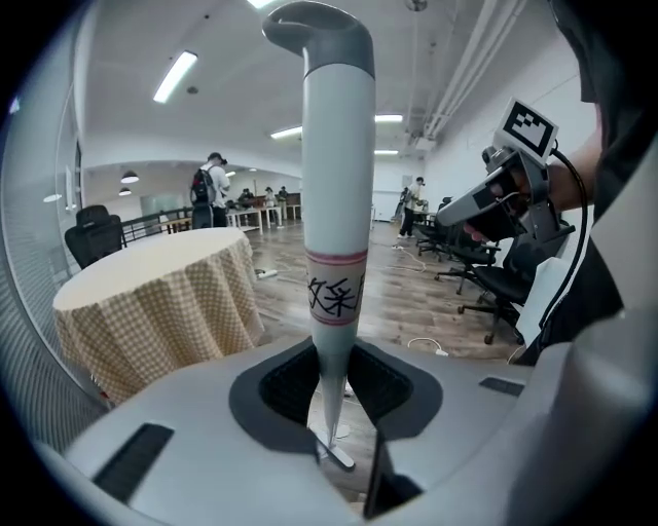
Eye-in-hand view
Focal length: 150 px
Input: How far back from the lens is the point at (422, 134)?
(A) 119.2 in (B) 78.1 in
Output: (A)
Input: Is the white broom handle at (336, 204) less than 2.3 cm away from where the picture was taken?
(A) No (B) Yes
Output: (A)
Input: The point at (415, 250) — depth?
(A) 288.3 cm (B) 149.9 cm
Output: (A)
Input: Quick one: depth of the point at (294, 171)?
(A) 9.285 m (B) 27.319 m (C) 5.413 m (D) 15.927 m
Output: (C)
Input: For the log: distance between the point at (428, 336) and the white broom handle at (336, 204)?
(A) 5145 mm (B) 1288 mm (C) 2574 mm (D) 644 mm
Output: (B)
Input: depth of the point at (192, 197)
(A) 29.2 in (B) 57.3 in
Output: (B)
